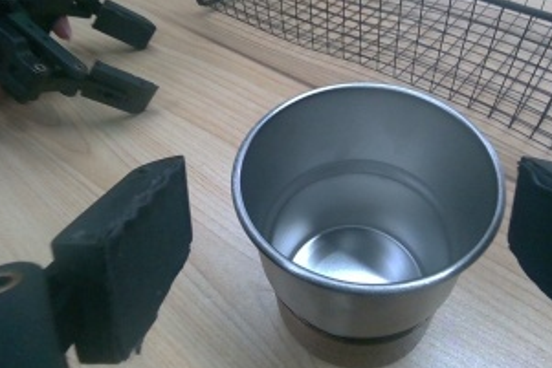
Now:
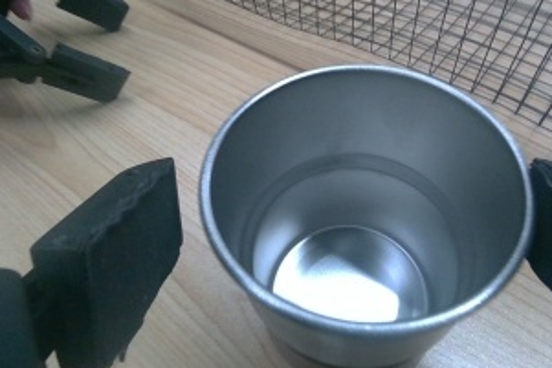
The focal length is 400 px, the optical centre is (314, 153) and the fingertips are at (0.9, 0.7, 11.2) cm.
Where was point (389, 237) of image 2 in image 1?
[389, 235]
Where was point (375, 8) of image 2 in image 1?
[380, 30]
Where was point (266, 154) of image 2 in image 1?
[283, 158]
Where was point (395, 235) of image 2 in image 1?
[394, 233]
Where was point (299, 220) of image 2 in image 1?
[311, 219]
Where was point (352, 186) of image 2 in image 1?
[357, 190]
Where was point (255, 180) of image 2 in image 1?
[273, 182]
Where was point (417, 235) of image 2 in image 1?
[413, 231]
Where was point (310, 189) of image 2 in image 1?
[321, 191]
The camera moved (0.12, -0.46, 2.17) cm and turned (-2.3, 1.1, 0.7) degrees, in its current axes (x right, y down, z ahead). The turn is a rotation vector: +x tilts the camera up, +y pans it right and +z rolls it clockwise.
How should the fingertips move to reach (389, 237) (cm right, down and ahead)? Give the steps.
Same point in image 1: (389, 235)
Lens distortion: small
Corrected for the turn = (389, 235) rotated by (2.3, -1.1, -0.7) degrees = (381, 217)
Disparity in y = 217 − 237 = -20 px
Pixels from centre = 217 − 153 = 64 px
Depth = (focal length × move down − pixels from centre × move ahead) / disparity = (400 × (-0.46) − 64 × 2.17) / (-20) = (-184 − 138.88) / (-20) = -322.88 / (-20) = 16.1 cm
Right of the camera = (x − centre x) × depth / focal length = (389 − 314) × 16.1 / 400 = 3.0 cm
Down from the camera = (y − centre y) × depth / focal length = (237 − 153) × 16.1 / 400 = 3.4 cm
From the fingertips = (right, down, depth) − fingertips = (3.0, 3.4, 16.1) − (0.9, 0.7, 11.2) = (2.1, 2.7, 4.9) cm
Is that point where the fingertips would close? no
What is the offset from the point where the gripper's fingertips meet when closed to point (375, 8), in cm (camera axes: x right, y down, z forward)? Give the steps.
Same point in image 1: (380, 30)
Lens distortion: small
Corrected for the turn = (380, 30) rotated by (2.3, -1.1, -0.7) degrees = (371, 12)
Disparity in x = 371 − 375 = -4 px, too small to triangulate
Depth by eye ≈ 29.7 cm
Right of the camera = (x − centre x) × depth / focal length = (375 − 314) × 29.7 / 400 = 4.5 cm
Down from the camera = (y − centre y) × depth / focal length = (8 − 153) × 29.7 / 400 = -10.8 cm
From the fingertips = (right, down, depth) − fingertips = (4.5, -10.8, 29.7) − (0.9, 0.7, 11.2) = (3.6, -11.5, 18.5) cm
Is that point where the fingertips would close? no
